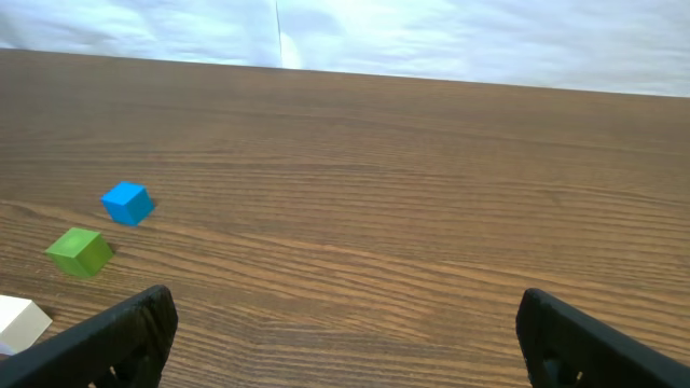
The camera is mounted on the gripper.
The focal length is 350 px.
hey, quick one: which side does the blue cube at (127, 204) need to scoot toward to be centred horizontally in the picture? Right
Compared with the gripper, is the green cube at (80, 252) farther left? Yes
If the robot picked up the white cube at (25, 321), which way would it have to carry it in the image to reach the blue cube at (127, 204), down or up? Up
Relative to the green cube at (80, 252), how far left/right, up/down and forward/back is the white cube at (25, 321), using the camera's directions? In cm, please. 0.8cm left / 3.8cm down / 3.6cm back
